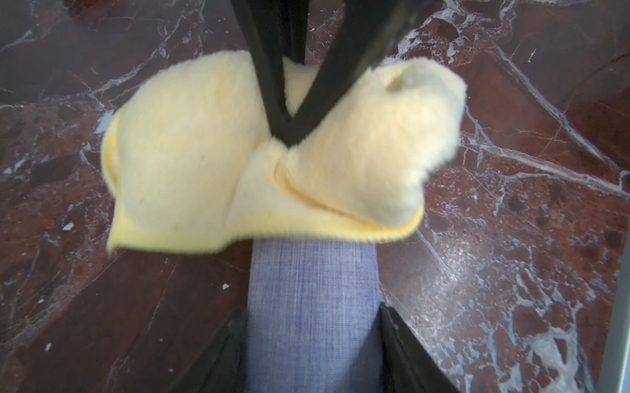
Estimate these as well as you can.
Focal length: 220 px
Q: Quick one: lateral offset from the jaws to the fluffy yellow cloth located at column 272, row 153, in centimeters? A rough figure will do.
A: 2cm to the left
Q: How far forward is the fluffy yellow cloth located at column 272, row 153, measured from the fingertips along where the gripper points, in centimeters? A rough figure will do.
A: 3cm
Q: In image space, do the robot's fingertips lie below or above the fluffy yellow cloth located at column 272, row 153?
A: below
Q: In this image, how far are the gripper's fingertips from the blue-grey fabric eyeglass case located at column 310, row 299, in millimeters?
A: 16mm
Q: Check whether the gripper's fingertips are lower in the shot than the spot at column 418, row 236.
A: yes
